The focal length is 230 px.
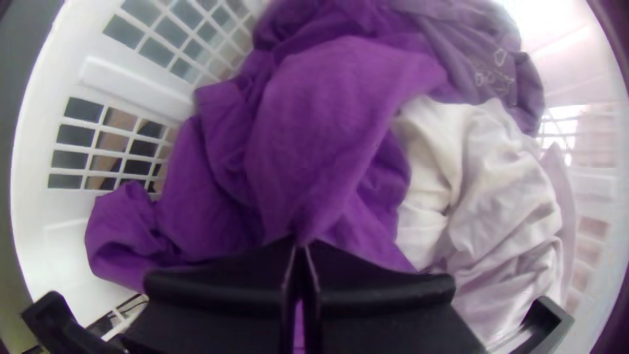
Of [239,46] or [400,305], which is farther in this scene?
[239,46]

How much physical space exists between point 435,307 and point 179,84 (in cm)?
23.3

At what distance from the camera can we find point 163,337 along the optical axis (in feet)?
0.10

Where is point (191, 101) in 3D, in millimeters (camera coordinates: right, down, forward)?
(-109, -81, 203)

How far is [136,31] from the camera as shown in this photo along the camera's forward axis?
10.5 centimetres

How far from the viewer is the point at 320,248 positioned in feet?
0.28

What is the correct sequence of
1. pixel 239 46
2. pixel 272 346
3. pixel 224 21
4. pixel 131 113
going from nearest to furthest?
pixel 272 346 < pixel 131 113 < pixel 224 21 < pixel 239 46

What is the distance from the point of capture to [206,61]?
0.615ft

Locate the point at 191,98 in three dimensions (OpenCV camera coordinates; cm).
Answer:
(-10.8, -8.3, 20.0)

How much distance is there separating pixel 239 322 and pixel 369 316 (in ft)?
0.08

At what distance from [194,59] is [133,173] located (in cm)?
12.5

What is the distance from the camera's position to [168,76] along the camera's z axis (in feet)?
0.53

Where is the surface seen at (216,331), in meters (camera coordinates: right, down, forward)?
(-0.015, 0.028, 0.033)

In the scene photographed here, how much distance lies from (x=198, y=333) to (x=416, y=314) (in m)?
0.04

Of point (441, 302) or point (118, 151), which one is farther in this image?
point (118, 151)

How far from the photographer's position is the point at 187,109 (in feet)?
0.66

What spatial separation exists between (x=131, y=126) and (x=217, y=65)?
10.6cm

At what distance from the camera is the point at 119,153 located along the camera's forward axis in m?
0.15

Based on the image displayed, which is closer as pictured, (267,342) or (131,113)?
(267,342)

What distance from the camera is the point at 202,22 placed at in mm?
151

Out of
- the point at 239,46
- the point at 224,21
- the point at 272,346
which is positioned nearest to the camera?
the point at 272,346

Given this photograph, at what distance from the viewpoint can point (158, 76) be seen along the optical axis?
152 mm

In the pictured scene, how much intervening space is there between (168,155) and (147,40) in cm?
12.4
